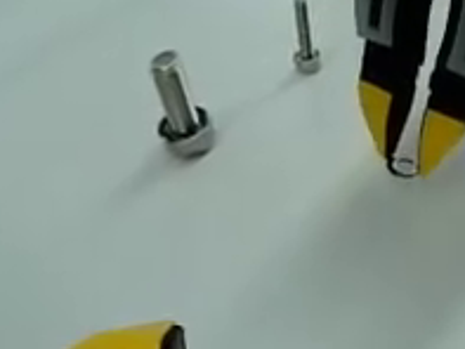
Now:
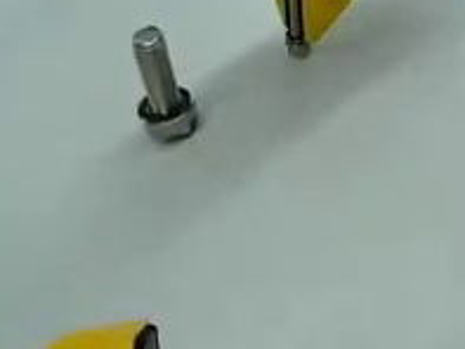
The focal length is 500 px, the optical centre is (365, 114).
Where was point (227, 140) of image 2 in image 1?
[244, 155]
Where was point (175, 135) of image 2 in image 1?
[194, 152]
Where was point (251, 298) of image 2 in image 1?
[272, 301]
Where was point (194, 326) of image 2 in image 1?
[216, 339]
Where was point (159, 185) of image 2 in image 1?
[181, 200]
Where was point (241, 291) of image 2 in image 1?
[263, 295]
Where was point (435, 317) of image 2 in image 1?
[446, 311]
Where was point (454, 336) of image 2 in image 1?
out of view
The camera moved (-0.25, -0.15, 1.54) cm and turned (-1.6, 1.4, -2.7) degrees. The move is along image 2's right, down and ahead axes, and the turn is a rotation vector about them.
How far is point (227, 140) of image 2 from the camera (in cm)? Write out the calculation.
Match in image 1: (244, 155)
Lens distortion: small
Without the rotation = (244, 155) rotated by (1.6, -1.4, 2.7) degrees = (230, 135)
Disparity in y = 135 − 140 = -5 px, too small to triangulate
Estimated depth ≈ 28.0 cm
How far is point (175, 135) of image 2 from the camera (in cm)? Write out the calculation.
Match in image 1: (194, 152)
Lens distortion: too large to triangulate
Estimated depth ≈ 27.6 cm
